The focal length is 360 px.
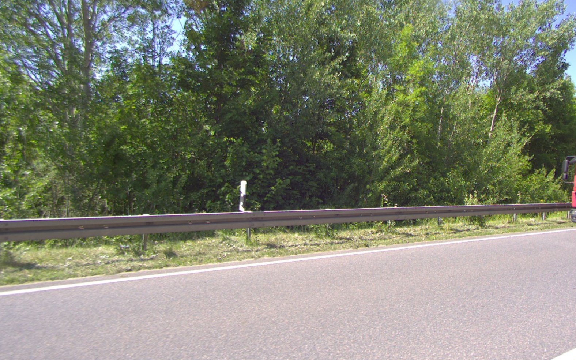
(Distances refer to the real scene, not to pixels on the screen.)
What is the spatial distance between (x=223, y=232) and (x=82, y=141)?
4631mm

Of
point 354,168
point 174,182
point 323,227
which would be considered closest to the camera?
point 323,227

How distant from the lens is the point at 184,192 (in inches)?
421

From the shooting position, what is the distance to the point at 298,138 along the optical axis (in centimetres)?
1155

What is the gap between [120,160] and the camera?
30.9ft

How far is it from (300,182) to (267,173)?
253cm

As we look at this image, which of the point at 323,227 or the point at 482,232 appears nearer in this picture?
the point at 323,227

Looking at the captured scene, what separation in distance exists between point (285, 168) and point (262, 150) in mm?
974

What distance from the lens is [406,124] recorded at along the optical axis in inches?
548

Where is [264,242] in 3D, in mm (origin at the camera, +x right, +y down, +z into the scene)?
(-464, 1231, 7368)

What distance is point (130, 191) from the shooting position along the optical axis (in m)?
10.1

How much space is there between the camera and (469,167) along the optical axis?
643 inches

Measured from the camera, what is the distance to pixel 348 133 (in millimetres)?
14899

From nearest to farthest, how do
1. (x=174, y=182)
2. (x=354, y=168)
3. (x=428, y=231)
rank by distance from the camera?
(x=428, y=231)
(x=174, y=182)
(x=354, y=168)

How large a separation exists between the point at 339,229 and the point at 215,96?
772cm

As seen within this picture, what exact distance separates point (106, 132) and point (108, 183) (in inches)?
62.8

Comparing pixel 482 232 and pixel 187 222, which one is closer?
pixel 187 222

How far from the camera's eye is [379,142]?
1208cm

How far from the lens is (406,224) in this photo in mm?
11267

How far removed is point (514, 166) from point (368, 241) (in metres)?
14.8

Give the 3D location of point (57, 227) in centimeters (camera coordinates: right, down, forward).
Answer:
(-345, 69, 553)

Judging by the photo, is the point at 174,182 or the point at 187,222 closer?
the point at 187,222

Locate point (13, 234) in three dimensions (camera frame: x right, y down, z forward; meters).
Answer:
(-3.87, 0.74, 5.23)
